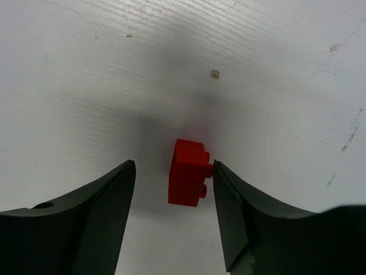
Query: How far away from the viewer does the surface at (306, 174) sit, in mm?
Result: 176 mm
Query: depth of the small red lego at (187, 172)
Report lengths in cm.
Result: 13.3 cm
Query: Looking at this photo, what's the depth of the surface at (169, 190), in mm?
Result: 143 mm
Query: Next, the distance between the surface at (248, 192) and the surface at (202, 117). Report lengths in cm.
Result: 7.3 cm
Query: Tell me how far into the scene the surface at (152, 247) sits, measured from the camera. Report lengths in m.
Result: 0.204 m
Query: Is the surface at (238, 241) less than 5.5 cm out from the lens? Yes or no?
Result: no
